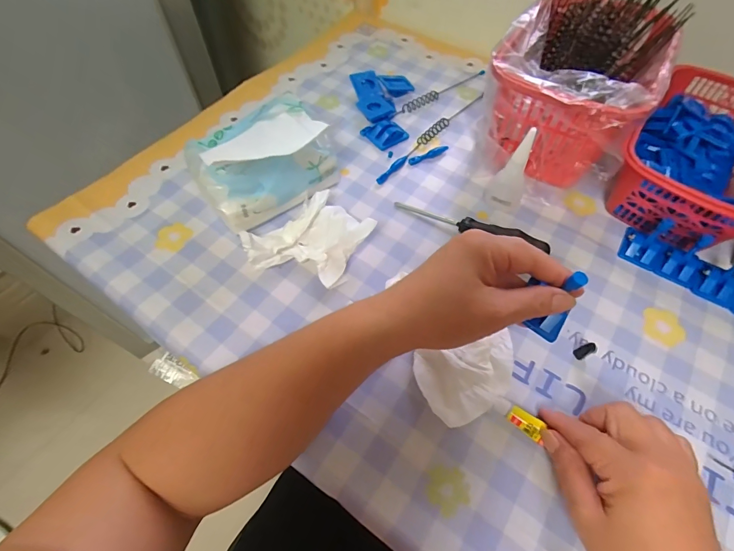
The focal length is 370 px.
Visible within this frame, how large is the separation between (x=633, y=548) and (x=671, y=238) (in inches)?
11.91

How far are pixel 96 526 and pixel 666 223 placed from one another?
49.5 centimetres

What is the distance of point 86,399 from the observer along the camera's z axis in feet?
3.63

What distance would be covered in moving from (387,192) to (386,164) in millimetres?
46

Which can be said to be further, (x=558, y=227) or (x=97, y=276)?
(x=558, y=227)

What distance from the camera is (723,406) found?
0.30 metres

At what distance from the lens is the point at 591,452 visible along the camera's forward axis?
23.6cm

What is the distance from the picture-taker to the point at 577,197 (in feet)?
1.36

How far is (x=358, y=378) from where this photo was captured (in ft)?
0.83

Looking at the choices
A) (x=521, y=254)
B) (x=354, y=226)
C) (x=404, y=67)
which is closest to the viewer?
(x=521, y=254)

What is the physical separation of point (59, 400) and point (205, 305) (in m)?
1.08

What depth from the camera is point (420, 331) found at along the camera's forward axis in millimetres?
235

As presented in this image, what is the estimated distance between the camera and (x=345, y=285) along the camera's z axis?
0.35m

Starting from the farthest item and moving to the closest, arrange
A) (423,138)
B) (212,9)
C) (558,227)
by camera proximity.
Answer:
(212,9) → (423,138) → (558,227)

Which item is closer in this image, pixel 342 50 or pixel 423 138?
pixel 423 138

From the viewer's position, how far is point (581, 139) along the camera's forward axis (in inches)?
14.20

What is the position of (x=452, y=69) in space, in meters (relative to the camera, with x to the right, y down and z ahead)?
(0.124, -0.299, 0.538)

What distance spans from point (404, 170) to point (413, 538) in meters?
0.35

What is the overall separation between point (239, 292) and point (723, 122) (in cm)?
56.2

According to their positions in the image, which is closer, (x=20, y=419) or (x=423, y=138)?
(x=423, y=138)

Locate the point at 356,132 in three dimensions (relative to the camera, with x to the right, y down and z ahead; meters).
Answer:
(-0.013, -0.182, 0.471)

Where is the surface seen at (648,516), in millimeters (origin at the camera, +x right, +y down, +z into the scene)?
(153, 131, 202)

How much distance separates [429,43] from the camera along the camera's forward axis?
1.895 feet
